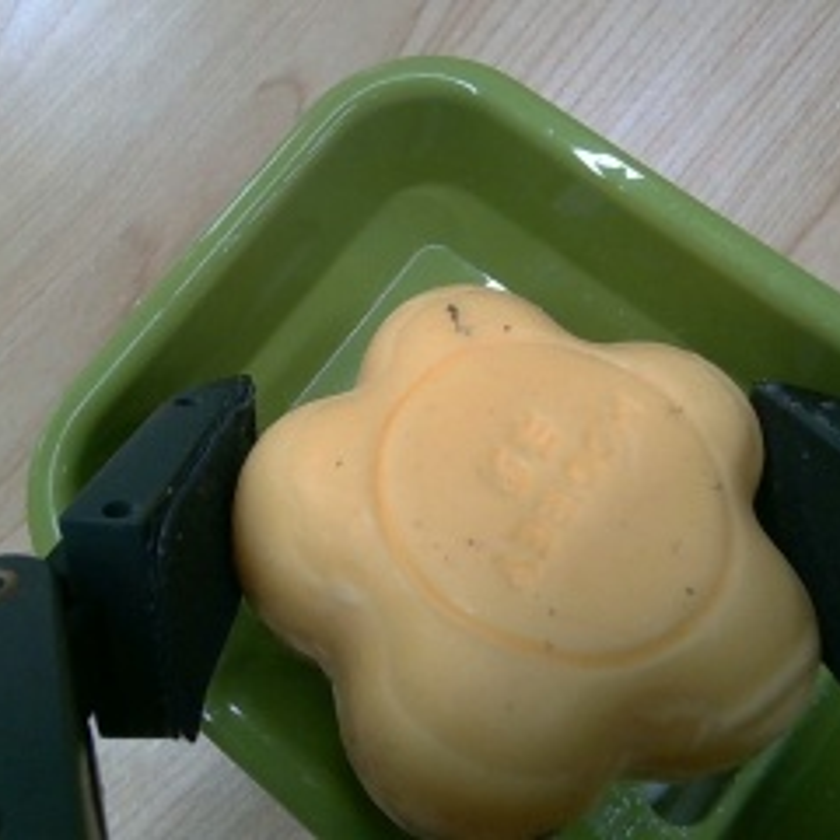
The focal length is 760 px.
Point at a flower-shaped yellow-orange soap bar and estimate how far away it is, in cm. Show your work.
Location: (509, 554)
Edge pixels: (425, 296), (601, 788)
Span in pixels = sqrt((601 - 425)**2 + (788 - 296)**2) = 523 px
True span ~ 5.1 cm
Depth = focal length * true span / span in pixels = 760 * 5.1 / 523 = 7.4 cm
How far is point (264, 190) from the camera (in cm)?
10.2
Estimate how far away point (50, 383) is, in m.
0.139
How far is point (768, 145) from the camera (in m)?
0.137
